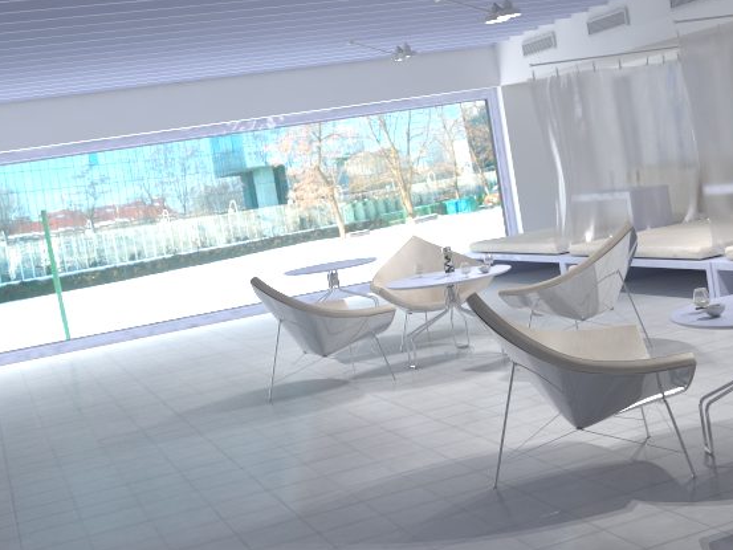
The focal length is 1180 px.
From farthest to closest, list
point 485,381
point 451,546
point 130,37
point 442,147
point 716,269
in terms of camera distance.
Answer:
point 442,147 → point 130,37 → point 716,269 → point 485,381 → point 451,546

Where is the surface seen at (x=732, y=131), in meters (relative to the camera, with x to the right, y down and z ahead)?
(2.56, -1.00, 8.03)

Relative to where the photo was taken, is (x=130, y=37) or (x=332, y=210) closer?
(x=130, y=37)

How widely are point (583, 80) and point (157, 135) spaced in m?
4.38

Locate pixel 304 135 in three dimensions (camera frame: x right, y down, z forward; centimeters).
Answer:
(-74, -166, 1407)

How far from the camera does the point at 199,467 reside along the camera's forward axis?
19.0 feet

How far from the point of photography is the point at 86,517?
5203mm

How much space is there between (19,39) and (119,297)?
612cm

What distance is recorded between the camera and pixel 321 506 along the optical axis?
472cm

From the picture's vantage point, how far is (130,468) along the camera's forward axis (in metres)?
6.02

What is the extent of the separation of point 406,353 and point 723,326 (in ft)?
13.6

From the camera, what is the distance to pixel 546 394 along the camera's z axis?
439cm

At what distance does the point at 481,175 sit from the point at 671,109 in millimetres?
4610

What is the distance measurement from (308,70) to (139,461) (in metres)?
6.84

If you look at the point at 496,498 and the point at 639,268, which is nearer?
the point at 496,498

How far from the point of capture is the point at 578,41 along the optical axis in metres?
11.1

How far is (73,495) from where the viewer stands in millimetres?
5667

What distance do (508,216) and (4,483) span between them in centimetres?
794

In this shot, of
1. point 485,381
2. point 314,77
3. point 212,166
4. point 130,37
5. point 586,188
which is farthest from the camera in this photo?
point 212,166

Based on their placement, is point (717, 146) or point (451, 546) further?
point (717, 146)

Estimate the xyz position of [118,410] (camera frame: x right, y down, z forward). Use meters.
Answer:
(-1.60, 0.87, 7.84)

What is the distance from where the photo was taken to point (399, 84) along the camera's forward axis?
1254cm

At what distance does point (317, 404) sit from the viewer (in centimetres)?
685
